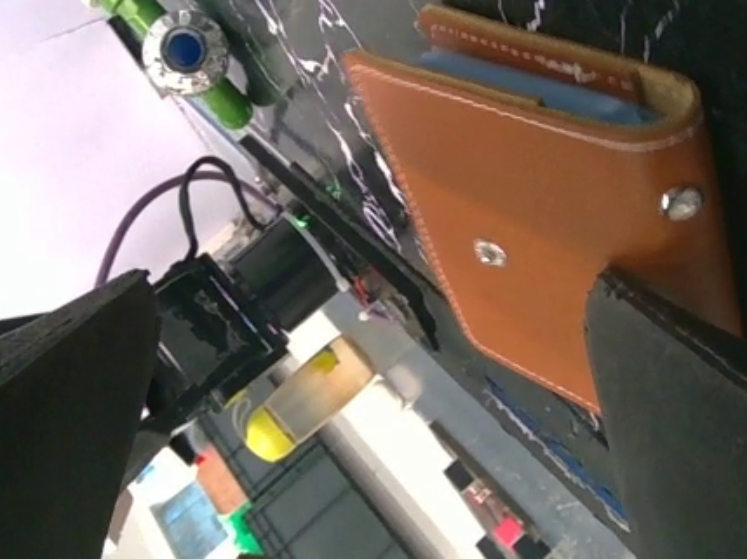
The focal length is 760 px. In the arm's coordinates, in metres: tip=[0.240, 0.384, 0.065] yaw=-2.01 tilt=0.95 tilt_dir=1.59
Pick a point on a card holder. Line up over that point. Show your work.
Card holder: at (554, 195)
Going straight down, the gripper lands at: (477, 196)
Gap right in the image ≈ 0.012 m
Gap up in the image ≈ 0.020 m
Image right, in the arm's axes = (cos(yaw), sin(yaw)) = (cos(-2.01), sin(-2.01)) = (-0.425, -0.905)
Image up, in the arm's axes = (-sin(yaw), cos(yaw)) = (0.905, -0.425)
Move = gap right · image right + gap up · image up = 0.012 · (-0.425, -0.905) + 0.020 · (0.905, -0.425) = (0.013, -0.019) m
New position = tip + move = (0.240, 0.384) + (0.013, -0.019) = (0.253, 0.365) m
Length of the move = √(0.013² + (-0.019)²) = 0.023 m
Lined up to begin with (within 0.02 m)? 0.023 ≥ 0.02, so no
